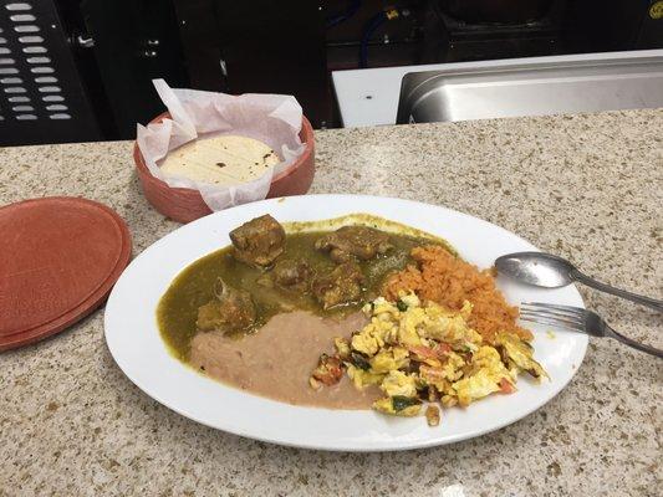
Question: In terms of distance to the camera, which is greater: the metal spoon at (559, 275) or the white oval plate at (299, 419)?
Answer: the metal spoon

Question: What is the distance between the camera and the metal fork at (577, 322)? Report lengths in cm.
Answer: 58.7 cm

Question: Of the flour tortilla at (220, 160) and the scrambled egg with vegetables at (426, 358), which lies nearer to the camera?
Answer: the scrambled egg with vegetables

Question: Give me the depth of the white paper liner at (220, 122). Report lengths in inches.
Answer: 30.7 in

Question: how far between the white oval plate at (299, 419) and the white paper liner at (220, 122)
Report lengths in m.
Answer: 0.340 m

